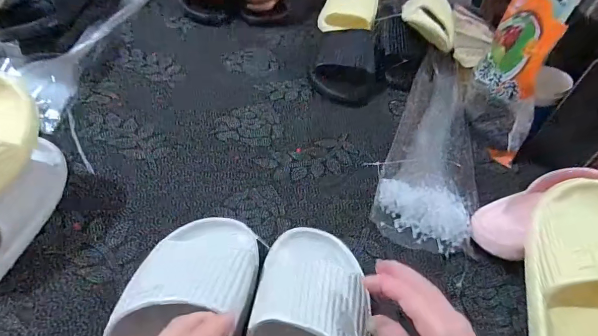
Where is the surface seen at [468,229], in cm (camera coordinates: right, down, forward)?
(19.8, 7.2, 44.4)

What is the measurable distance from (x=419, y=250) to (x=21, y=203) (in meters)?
0.425

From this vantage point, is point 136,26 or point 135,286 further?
point 136,26

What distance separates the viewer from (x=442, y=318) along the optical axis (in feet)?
0.930

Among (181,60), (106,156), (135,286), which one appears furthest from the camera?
(181,60)

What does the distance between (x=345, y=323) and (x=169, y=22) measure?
630 millimetres

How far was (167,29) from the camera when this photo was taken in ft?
2.319

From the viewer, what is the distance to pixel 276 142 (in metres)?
0.546

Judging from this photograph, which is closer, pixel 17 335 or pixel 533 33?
pixel 17 335

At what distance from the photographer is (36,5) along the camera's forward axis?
1.910 feet

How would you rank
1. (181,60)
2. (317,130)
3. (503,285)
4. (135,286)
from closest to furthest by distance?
(135,286)
(503,285)
(317,130)
(181,60)

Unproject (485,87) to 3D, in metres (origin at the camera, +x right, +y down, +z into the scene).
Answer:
(0.274, -0.117, 0.559)

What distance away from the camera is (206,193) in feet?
1.547

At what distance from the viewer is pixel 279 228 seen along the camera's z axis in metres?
0.446

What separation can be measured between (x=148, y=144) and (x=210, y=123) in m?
0.090

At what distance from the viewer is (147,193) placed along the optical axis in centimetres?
46.1

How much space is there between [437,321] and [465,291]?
6.33 inches

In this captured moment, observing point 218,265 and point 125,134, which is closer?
point 218,265

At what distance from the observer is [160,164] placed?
495 mm

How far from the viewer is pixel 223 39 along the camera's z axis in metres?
0.719

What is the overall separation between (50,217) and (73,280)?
8.2 cm

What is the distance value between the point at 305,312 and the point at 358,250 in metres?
0.146

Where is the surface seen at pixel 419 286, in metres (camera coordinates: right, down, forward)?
(0.100, 0.099, 0.316)
